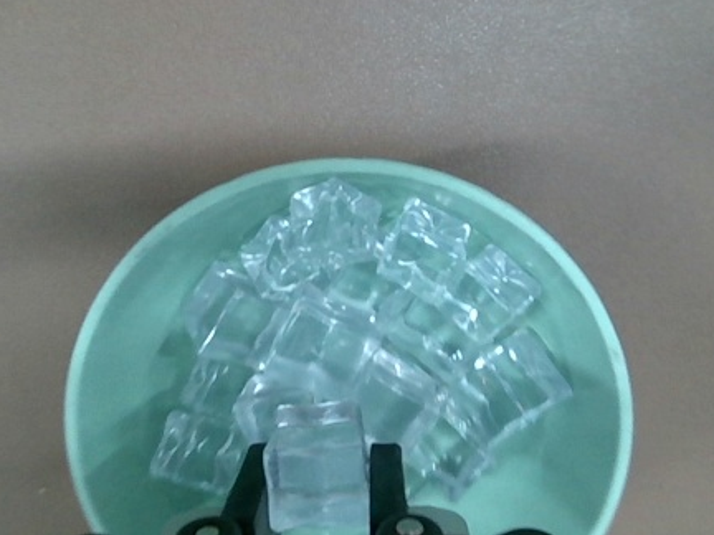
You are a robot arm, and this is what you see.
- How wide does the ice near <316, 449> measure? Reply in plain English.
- Just about 2.2 centimeters.
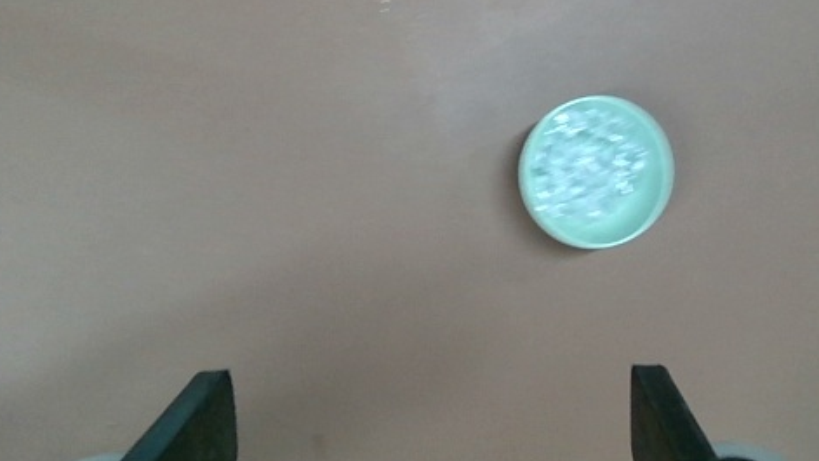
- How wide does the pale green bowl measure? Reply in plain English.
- Just about 14.0 centimeters.
